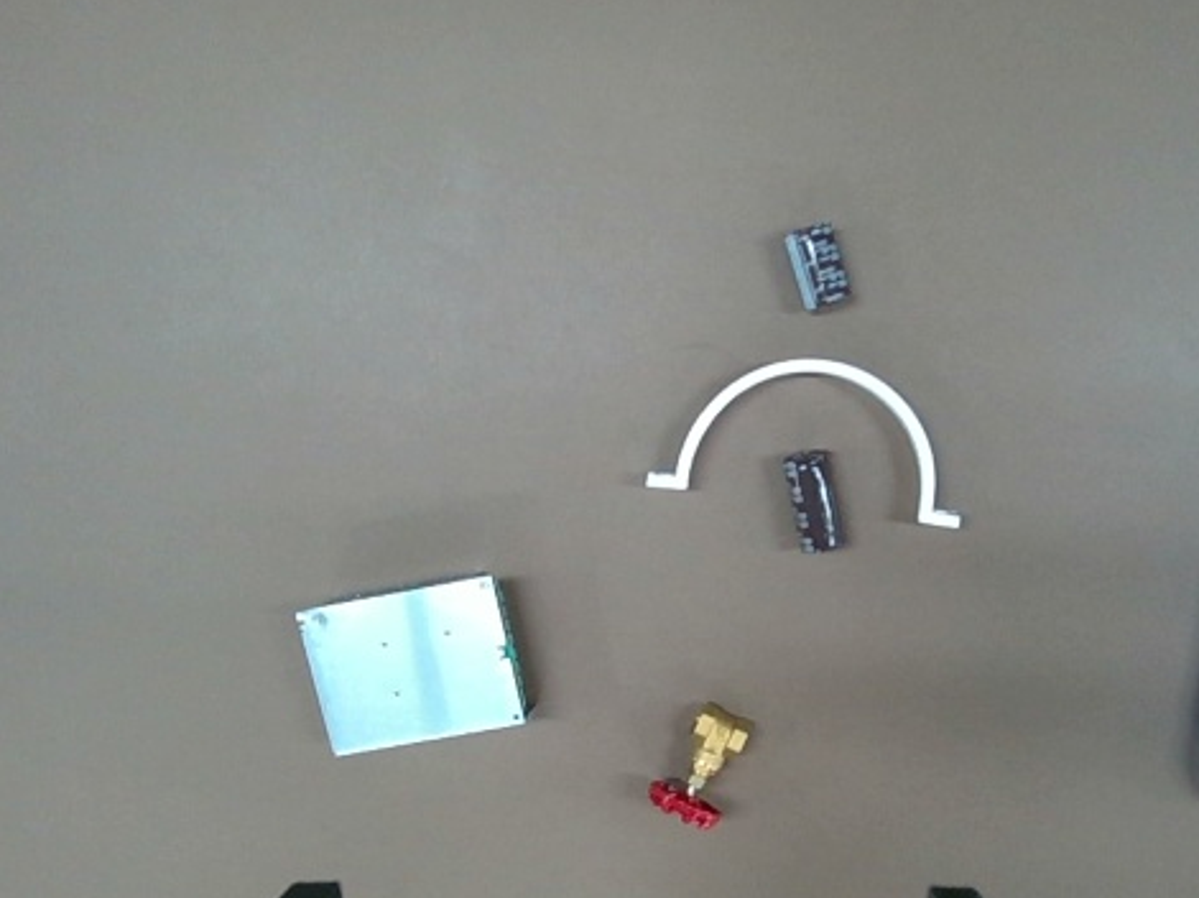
**Question:** Teleop here, how wide is the silver box located at (409, 664) so I can set the jaws, in inches? No need to be exact. Spell it out.
**Answer:** Five inches.

